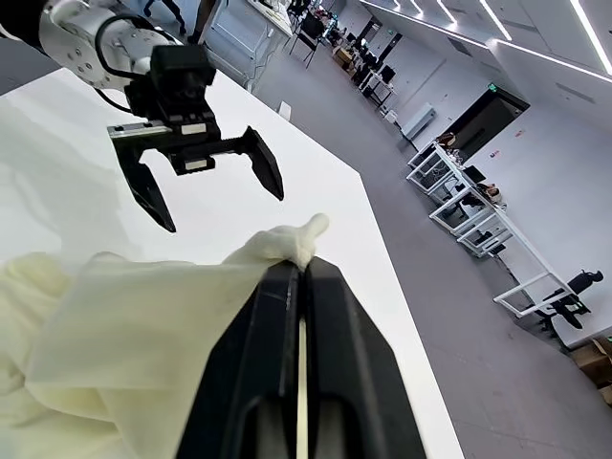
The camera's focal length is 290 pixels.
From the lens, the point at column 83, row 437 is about 7.5 inches away.
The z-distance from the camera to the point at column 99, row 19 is 10.3 inches.
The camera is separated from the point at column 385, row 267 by 26.6 inches.
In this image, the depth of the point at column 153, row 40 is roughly 10.5 inches.
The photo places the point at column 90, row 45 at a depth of 10.2 inches.
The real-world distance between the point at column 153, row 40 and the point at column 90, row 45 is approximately 2.2 inches.
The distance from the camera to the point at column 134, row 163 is 9.4 inches.
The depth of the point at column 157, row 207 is 9.1 inches.
